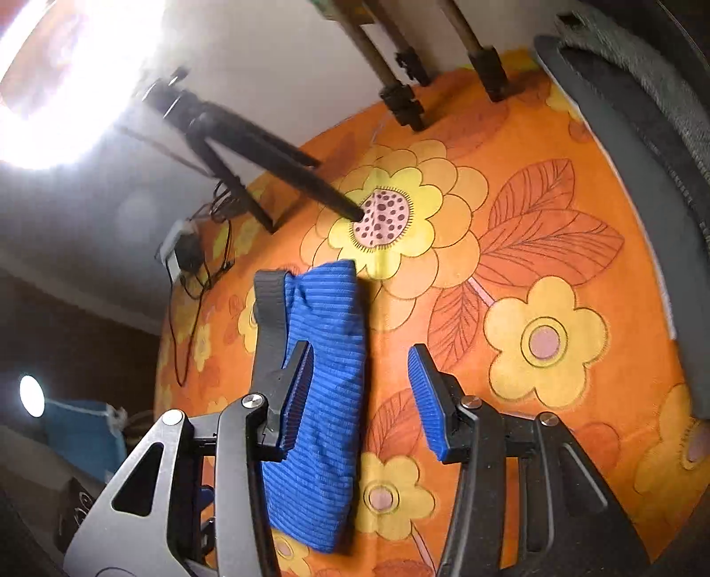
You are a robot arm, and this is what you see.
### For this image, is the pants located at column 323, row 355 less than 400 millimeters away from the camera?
yep

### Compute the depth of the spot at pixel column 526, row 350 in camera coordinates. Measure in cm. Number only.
12.0

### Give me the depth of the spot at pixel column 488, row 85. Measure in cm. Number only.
16.8

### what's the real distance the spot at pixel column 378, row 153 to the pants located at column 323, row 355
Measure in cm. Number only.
18.9

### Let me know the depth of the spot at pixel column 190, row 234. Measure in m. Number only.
0.450

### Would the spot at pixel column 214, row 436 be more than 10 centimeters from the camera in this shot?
nope

